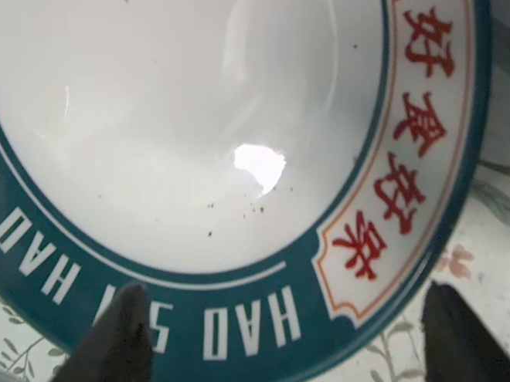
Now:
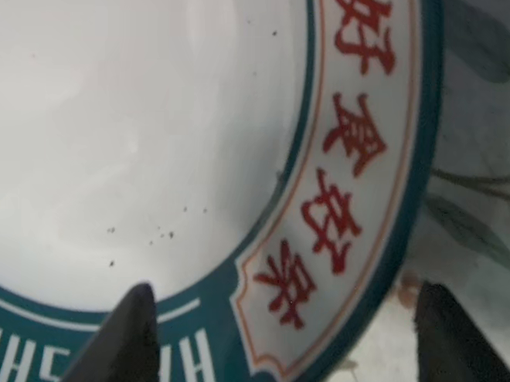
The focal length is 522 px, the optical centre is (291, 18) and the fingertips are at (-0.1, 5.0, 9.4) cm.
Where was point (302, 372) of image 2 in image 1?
[374, 313]
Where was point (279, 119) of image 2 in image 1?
[357, 113]
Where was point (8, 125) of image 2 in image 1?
[129, 118]
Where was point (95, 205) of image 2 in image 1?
[197, 186]
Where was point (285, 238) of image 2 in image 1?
[360, 209]
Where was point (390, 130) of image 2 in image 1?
[449, 120]
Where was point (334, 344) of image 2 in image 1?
[401, 291]
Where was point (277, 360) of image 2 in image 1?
[353, 306]
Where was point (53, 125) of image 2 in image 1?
[167, 118]
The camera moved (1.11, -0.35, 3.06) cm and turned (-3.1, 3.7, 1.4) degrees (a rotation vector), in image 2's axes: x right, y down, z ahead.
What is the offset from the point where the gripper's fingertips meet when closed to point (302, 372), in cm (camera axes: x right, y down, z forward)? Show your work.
In image 1: (374, 313)
Lens distortion: small
Corrected for the turn = (374, 313) rotated by (3.1, -3.7, -1.4) degrees = (344, 273)
Shift in y = 273 - 372 = -99 px
Pixels from centre = 273 - 18 = 255 px
Depth = (focal length · move down - pixels from centre · move ahead) / shift = (522 · (-0.35) - 255 · 3.06) / (-99) = (-182.7 - 780.3) / (-99) = -963 / (-99) = 9.7 cm
Right of the camera ≈ 0.2 cm
Down from the camera ≈ 6.2 cm
Offset = (right, down, depth) - fingertips = (0.2, 6.2, 9.7) - (-0.1, 5.0, 9.4) = (0.3, 1.2, 0.3) cm
Between the fingers? maybe
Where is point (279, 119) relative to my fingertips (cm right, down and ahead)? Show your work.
In image 1: (357, 113)
Lens distortion: small
Corrected for the turn = (357, 113) rotated by (3.1, -3.7, -1.4) degrees = (324, 82)
Shift in x = 324 - 279 = 45 px
Pixels from centre = 324 - 291 = 33 px
Depth = (focal length · move right - pixels from centre · move ahead) / shift = (522 · 1.11 - 33 · 3.06) / 45 = (579.42 - 100.98) / 45 = 478.44 / 45 = 10.6 cm
Right of the camera ≈ -0.2 cm
Down from the camera ≈ 1.9 cm
Offset = (right, down, depth) - fingertips = (-0.2, 1.9, 10.6) - (-0.1, 5.0, 9.4) = (-0.1, -3.1, 1.2) cm
Between the fingers? no
